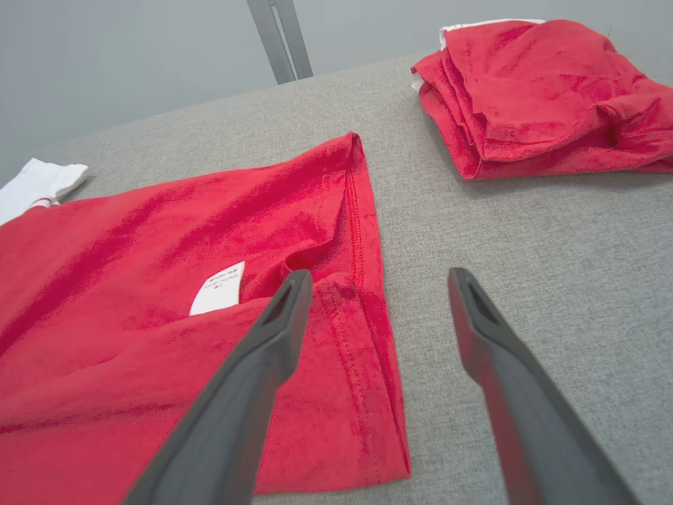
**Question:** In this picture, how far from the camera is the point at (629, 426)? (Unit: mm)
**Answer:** 135 mm

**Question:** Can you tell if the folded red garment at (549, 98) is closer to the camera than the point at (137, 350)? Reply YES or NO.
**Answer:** NO

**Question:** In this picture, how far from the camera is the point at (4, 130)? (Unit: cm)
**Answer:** 74 cm

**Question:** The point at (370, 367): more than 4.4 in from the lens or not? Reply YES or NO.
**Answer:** YES

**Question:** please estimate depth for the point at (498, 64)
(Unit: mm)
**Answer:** 244 mm

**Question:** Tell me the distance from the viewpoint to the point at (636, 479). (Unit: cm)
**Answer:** 13 cm

